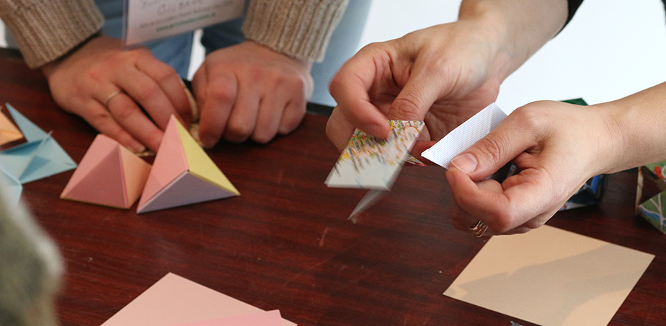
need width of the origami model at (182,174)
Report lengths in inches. 3.2 inches.
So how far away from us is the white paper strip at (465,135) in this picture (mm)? 522 millimeters.
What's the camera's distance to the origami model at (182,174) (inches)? 24.1 inches.
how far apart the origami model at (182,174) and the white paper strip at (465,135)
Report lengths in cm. 24.8 centimeters.
